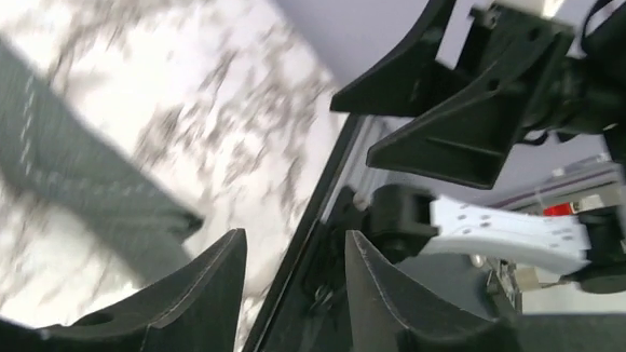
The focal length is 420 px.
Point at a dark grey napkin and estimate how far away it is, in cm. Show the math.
Location: (49, 156)
Edges: (35, 191), (90, 130)
Size in the image = √((90 - 35)² + (191 - 130)²) = 82 px
True size ≈ 6.3 cm
Distance from the camera = focal length · true size / size in the image = 420 · 6.3 / 82 = 32.3 cm
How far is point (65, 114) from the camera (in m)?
0.33
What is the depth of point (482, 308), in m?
0.85
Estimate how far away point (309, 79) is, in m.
0.69
